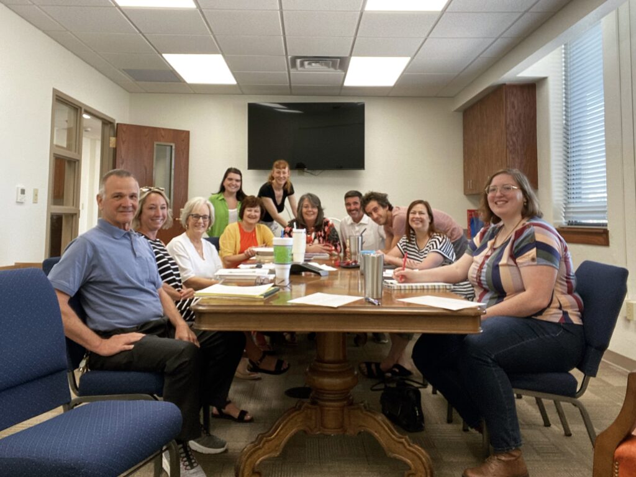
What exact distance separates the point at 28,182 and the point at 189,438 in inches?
126

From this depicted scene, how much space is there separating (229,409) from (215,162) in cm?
402

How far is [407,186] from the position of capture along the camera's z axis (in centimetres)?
554

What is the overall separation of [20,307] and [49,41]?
3724mm

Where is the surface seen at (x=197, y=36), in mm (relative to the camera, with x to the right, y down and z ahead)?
(-1077, -1797, 3736)

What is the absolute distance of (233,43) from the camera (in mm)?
3869

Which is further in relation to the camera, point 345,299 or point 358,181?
point 358,181

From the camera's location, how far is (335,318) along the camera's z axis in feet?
3.97

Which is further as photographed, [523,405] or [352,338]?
[352,338]

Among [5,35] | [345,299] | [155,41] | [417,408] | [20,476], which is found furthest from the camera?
[155,41]

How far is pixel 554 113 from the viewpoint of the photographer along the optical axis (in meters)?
4.09

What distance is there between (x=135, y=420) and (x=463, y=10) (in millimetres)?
3517

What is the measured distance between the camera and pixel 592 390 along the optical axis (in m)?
2.42

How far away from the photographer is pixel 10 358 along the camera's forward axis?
3.51ft

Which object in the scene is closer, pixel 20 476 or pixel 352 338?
pixel 20 476

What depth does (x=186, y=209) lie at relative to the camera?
247cm

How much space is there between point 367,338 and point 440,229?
1.24 meters

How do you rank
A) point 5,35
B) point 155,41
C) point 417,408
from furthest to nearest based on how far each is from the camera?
point 155,41 > point 5,35 > point 417,408

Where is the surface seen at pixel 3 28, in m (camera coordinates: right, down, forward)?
(-2.44, -1.62, 3.24)

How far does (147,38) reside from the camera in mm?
3799

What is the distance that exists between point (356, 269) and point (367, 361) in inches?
38.0

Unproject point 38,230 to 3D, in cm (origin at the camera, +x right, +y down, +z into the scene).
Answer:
(-250, -7, 375)

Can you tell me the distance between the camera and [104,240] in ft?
5.10
